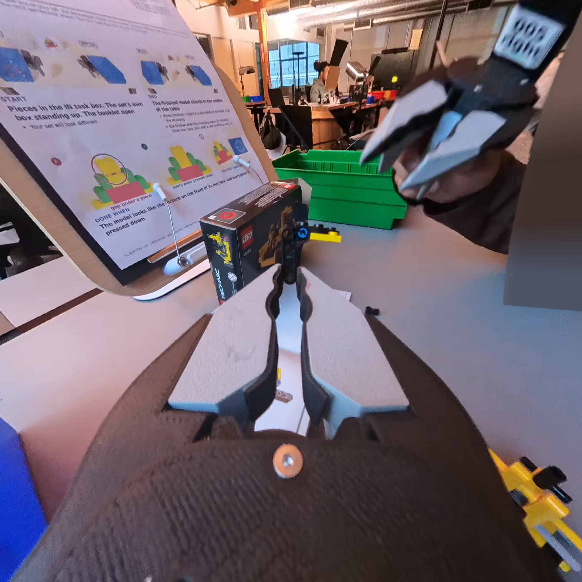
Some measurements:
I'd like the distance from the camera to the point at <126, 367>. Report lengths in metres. Maybe 0.252 m.
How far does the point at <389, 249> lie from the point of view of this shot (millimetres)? The depth is 419 mm.
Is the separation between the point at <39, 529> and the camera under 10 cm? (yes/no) no
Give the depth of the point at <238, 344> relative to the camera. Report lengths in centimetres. Its depth is about 8.2 cm.
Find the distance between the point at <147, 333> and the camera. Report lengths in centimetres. Around 28.7 cm.
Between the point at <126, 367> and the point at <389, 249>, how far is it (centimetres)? It's about 40.7 cm.
